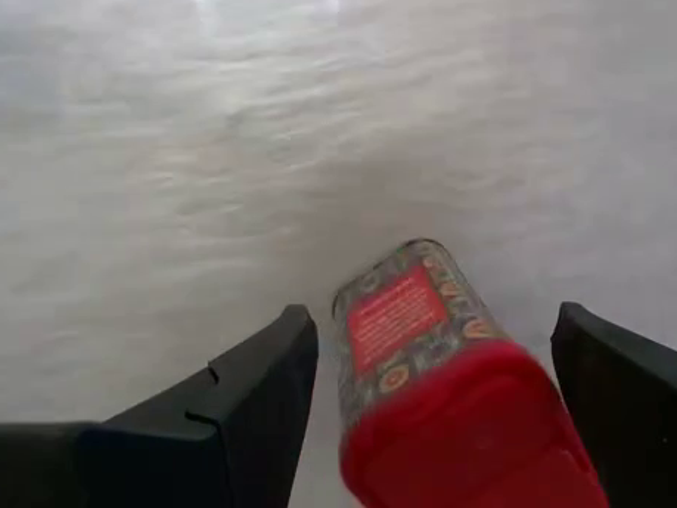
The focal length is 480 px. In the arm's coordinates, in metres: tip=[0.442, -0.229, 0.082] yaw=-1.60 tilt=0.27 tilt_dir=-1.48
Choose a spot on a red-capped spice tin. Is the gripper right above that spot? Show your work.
Red-capped spice tin: at (400, 313)
Going straight down, the gripper lands at: (433, 330)
Error right in the picture ~ -0.001 m
Error up in the picture ~ -0.007 m (measured parallel to the ground, though from here the point appears above the landing spot)
Picture right, in the arm's axes = (cos(yaw), sin(yaw)) = (cos(-1.60), sin(-1.60)) = (-0.029, -1.000)
Picture up, in the arm's axes = (-sin(yaw), cos(yaw)) = (1.000, -0.029)
Move = error right * picture right + error up * picture up = -0.001 * (-0.029, -1.000) + (-0.007) * (1.000, -0.029) = (-0.007, 0.001) m
Goal = tip + move = (0.442, -0.229) + (-0.007, 0.001) = (0.435, -0.228) m
Length of the move = sqrt((-0.007)**2 + 0.001**2) = 0.007 m
Lined up (within 0.02 m)? 0.007 < 0.02, so yes
